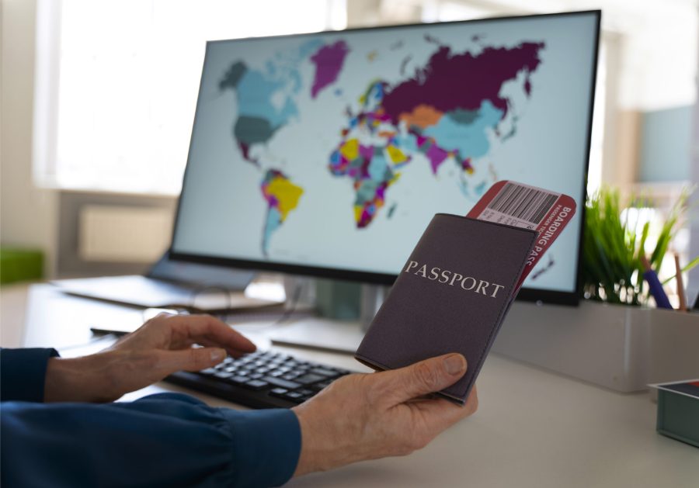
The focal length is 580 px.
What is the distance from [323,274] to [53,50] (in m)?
3.30

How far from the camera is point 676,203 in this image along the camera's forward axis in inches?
30.4

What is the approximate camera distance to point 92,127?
3.48m

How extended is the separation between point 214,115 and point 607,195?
0.64 meters

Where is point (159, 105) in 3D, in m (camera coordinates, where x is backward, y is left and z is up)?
(-3.57, 1.17, 0.85)

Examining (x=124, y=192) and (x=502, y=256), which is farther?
(x=124, y=192)

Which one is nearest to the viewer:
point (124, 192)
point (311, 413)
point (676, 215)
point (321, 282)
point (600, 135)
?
point (311, 413)

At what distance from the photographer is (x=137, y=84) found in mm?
3516

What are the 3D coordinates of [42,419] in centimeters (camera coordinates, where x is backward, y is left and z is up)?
(-37, 20, -11)

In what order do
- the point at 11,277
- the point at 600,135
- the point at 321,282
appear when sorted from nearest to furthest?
1. the point at 321,282
2. the point at 11,277
3. the point at 600,135

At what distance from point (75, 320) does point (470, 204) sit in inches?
27.3

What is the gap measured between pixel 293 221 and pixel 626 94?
213 inches

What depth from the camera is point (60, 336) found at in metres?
0.86

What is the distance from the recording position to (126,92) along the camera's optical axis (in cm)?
351

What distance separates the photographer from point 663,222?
769 mm

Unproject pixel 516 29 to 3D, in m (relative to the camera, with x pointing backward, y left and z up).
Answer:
(-0.75, -0.22, 0.28)

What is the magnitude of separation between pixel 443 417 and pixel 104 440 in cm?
24

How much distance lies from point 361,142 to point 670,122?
5.21m

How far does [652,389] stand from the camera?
0.67 m

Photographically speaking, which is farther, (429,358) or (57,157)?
(57,157)

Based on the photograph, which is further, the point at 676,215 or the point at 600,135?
the point at 600,135

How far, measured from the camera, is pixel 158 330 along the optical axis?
2.21 ft

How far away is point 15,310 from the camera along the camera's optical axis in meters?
1.25
